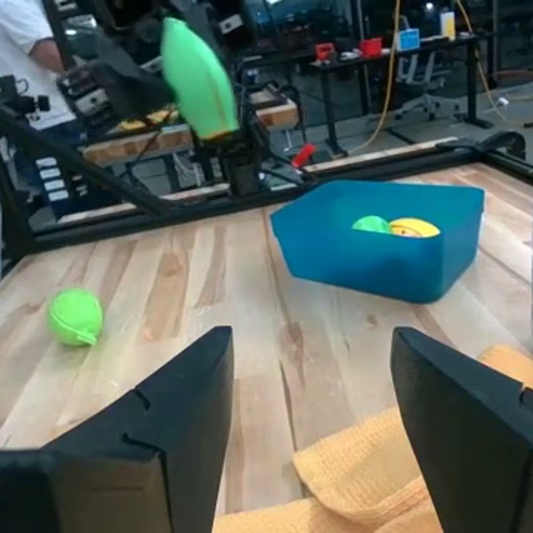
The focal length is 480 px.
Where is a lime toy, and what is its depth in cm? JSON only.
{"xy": [76, 313], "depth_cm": 45.8}
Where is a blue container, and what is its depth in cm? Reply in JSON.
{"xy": [397, 267], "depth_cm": 41.5}
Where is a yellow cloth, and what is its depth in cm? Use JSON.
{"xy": [359, 471], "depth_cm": 26.8}
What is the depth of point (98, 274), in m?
0.621
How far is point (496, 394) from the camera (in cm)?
7.5
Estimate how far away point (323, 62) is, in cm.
403.0
